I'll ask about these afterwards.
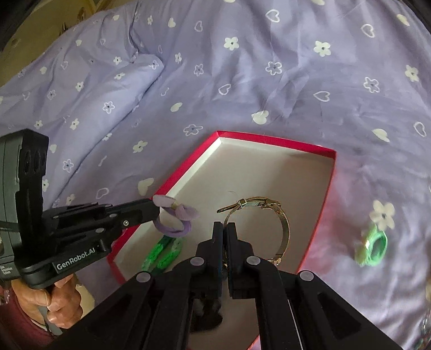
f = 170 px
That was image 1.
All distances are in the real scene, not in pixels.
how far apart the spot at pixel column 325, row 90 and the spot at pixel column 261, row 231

313 millimeters.

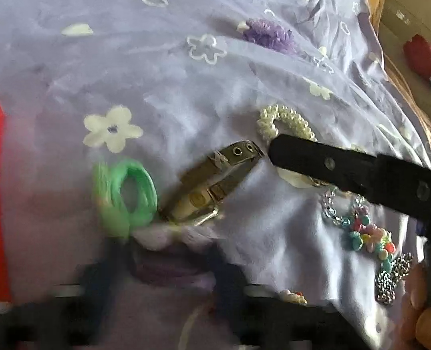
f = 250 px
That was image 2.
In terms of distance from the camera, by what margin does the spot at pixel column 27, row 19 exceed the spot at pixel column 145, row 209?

57 millimeters.

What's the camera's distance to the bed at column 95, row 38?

205 millimeters.

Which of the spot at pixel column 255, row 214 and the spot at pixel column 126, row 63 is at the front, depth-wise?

The spot at pixel column 255, row 214.

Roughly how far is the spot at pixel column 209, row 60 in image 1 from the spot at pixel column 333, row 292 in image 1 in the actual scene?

547 millimeters.

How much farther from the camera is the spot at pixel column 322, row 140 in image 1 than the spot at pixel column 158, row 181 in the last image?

82 millimeters.

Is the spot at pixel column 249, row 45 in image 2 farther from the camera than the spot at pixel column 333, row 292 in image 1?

Yep.

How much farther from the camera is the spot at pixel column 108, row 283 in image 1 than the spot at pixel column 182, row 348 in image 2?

74 millimeters.

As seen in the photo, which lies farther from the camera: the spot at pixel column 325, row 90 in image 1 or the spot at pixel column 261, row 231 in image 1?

The spot at pixel column 325, row 90 in image 1.

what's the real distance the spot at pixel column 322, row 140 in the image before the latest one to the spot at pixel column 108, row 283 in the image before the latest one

390 millimeters.

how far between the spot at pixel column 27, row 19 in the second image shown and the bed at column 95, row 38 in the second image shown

112 millimeters.

